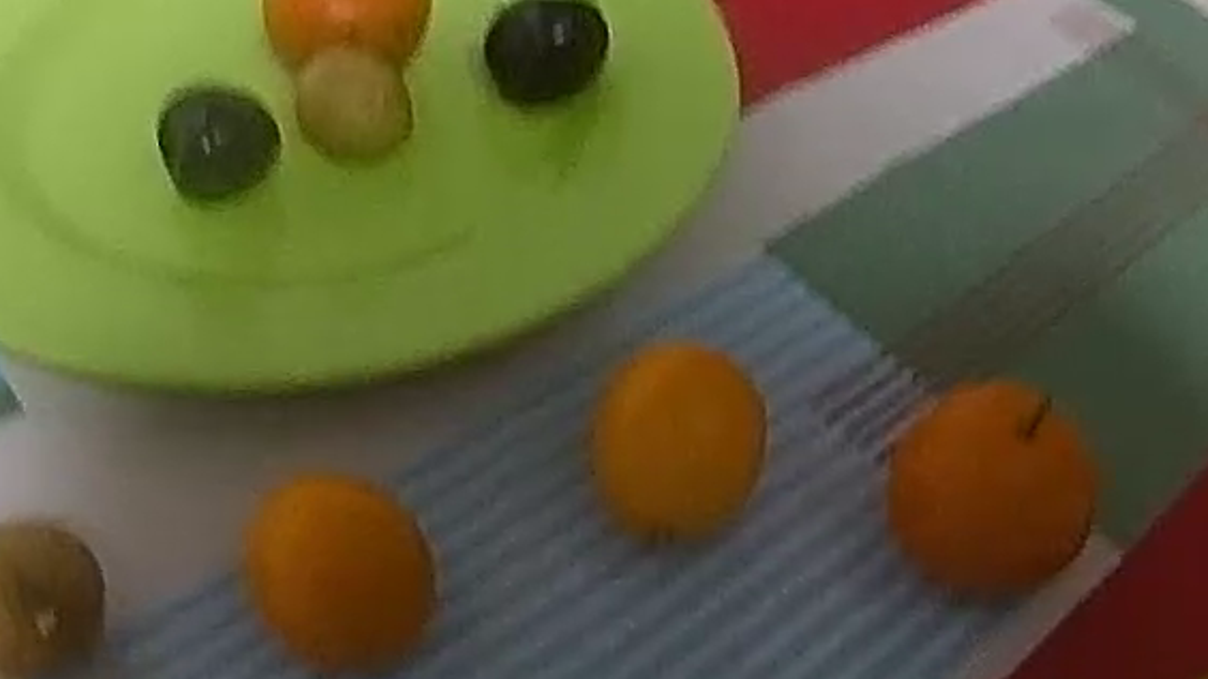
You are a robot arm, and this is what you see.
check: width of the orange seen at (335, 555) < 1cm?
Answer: No
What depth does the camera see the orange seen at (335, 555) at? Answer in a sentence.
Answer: Along the camera's viewing axis, the orange seen at (335, 555) is 21.2cm out.
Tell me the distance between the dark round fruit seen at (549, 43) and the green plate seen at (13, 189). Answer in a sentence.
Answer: A straight line from the dark round fruit seen at (549, 43) to the green plate seen at (13, 189) would be 13.2cm long.
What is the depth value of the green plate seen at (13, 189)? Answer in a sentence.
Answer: The range from the camera to the green plate seen at (13, 189) is 28.7cm.
